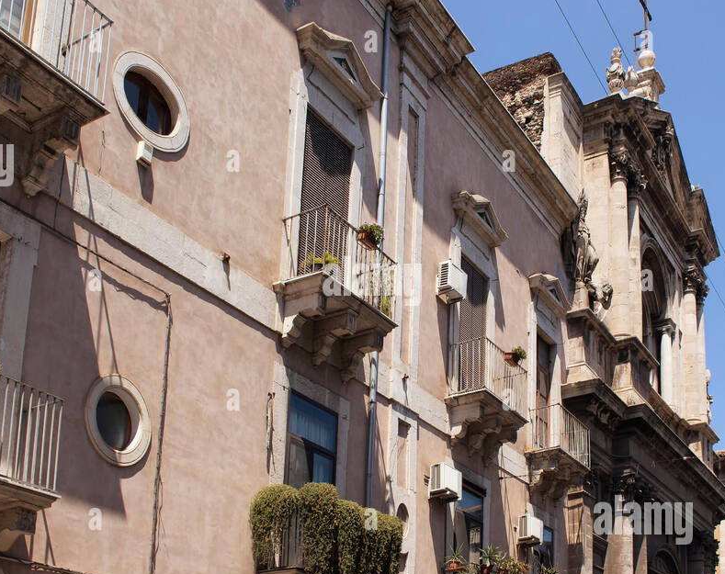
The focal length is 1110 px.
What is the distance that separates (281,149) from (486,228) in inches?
261

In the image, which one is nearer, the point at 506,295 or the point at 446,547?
the point at 446,547

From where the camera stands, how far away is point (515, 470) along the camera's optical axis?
811 inches

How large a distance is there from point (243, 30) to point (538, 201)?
1087 cm

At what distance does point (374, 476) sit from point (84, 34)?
730 cm

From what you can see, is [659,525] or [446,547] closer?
[446,547]

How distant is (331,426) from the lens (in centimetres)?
1499

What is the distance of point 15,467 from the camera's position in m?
9.30

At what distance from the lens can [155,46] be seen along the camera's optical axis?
42.4 ft

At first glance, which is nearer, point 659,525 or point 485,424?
point 485,424

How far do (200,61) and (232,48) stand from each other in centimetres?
75

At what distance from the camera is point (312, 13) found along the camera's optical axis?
16228mm

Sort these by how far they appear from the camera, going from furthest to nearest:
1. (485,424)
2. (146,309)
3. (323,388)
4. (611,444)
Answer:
(611,444) > (485,424) > (323,388) > (146,309)

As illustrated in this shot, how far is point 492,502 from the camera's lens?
1941cm

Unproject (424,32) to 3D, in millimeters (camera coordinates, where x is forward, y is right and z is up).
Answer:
(19117, 1071, 4349)

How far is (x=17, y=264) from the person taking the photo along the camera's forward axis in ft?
34.2

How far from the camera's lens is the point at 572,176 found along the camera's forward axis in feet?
91.4

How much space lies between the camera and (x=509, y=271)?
2194 cm

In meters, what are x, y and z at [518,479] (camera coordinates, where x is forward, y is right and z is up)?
(20.71, 2.94, -3.63)

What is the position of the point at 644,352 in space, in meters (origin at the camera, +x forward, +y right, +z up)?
(28.58, 7.30, -1.69)

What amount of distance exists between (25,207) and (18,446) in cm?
247

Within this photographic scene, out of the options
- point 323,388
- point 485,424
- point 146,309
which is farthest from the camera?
point 485,424

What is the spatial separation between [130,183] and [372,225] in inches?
168
